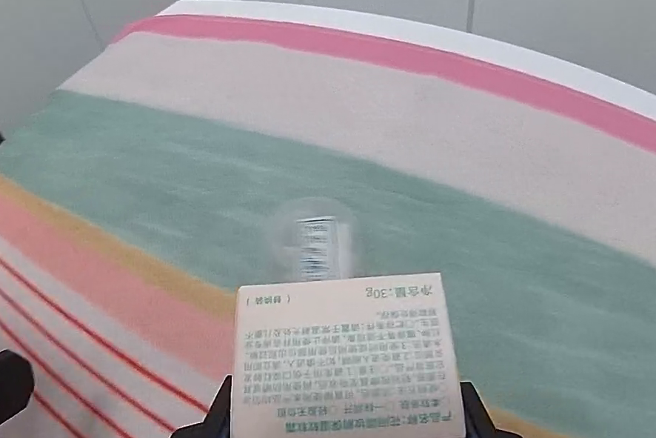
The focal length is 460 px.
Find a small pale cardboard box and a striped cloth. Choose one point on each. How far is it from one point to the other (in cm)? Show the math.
Small pale cardboard box: pixel (346, 369), depth ≈ 9.8 cm
Striped cloth: pixel (565, 280), depth ≈ 16.7 cm
Gap in the image plane ≈ 8.9 cm
Depth gap = 16.7 - 9.8 = 6.9 cm
Distance = sqrt(gap in the image plane^2 + depth gap^2) = sqrt(8.9^2 + 6.9^2) = 11.3 cm
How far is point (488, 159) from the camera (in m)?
0.206
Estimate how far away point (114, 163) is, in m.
0.225
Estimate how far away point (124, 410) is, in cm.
15.0
